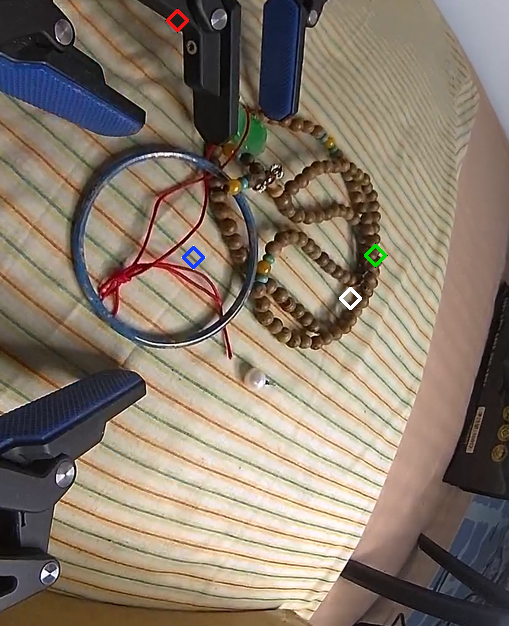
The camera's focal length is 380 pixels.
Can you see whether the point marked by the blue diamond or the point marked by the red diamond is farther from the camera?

The point marked by the blue diamond

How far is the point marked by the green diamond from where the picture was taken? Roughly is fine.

196mm

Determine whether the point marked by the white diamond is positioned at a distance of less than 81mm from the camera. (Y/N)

N

